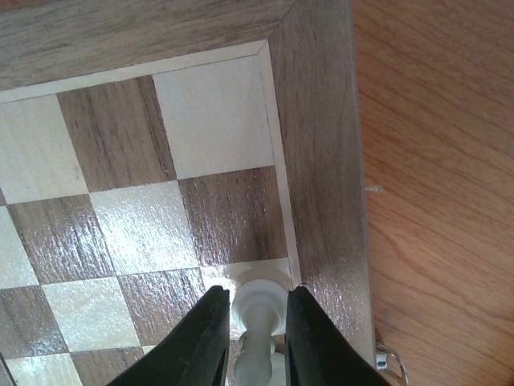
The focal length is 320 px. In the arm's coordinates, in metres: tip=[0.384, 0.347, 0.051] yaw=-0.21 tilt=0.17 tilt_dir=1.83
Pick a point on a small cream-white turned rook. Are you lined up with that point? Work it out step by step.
Small cream-white turned rook: pixel (259, 305)
Where the gripper would land: (261, 302)
Error right in the picture ~ -0.001 m
Error up in the picture ~ -0.001 m
Picture right, in the arm's axes = (cos(yaw), sin(yaw)) = (cos(-0.21), sin(-0.21)) = (0.978, -0.208)
Picture up, in the arm's axes = (-sin(yaw), cos(yaw)) = (0.208, 0.978)
Move = error right * picture right + error up * picture up = -0.001 * (0.978, -0.208) + (-0.001) * (0.208, 0.978) = (-0.001, -0.001) m
Target = tip + move = (0.384, 0.347) + (-0.001, -0.001) = (0.383, 0.346) m
Distance to move = sqrt((-0.001)**2 + (-0.001)**2) = 0.001 m
Lined up (within 0.02 m)? 0.001 < 0.02, so yes
